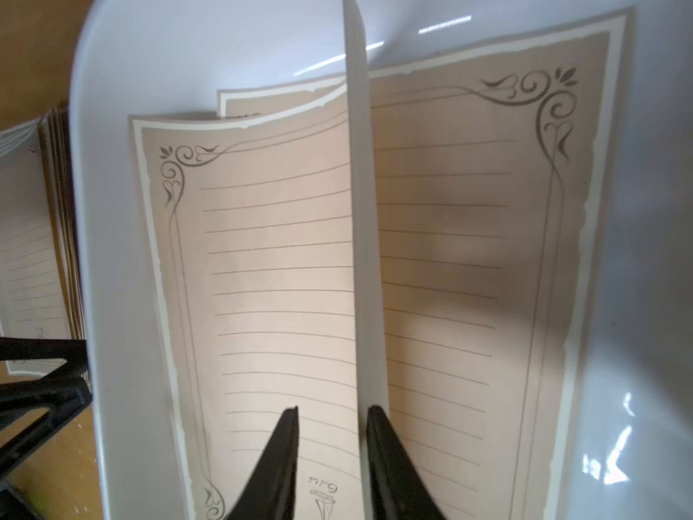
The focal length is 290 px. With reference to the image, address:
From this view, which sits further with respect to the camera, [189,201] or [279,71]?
[189,201]

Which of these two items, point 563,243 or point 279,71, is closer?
point 563,243

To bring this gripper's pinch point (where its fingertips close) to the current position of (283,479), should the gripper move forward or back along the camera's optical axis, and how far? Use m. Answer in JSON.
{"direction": "back", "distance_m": 0.029}

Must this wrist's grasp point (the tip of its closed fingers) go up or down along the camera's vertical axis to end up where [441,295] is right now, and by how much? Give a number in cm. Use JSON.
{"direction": "up", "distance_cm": 3.5}

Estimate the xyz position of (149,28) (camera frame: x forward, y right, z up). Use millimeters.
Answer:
(116, -84, 91)

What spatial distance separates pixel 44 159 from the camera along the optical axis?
27.8 cm

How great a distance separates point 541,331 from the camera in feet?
0.393

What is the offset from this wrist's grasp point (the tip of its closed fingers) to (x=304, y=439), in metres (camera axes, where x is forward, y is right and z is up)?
(0.070, -0.018, -0.046)

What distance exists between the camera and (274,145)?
0.488ft

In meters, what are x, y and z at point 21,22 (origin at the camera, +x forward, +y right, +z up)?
(0.276, -0.341, 0.231)

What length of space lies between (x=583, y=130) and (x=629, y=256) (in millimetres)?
44

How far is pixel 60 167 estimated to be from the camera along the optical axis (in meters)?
0.266

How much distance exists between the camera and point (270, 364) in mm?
162

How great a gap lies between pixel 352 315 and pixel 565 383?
0.284ft

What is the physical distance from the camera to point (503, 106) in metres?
0.117

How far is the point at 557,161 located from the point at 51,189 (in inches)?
16.41

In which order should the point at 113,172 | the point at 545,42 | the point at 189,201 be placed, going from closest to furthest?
the point at 545,42 → the point at 113,172 → the point at 189,201

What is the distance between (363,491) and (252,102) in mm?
166

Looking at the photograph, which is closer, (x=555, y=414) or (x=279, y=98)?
(x=555, y=414)

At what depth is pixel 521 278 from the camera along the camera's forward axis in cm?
12.1

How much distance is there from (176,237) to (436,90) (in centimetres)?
14.8

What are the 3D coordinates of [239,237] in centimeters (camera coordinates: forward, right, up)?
(16.0, -6.1, 1.2)

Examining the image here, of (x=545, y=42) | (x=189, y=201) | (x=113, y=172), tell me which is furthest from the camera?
(x=189, y=201)

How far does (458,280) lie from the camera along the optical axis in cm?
13.1

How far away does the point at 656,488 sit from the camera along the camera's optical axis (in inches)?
4.40

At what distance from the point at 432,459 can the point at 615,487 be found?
0.213ft

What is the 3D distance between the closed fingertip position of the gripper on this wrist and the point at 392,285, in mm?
67
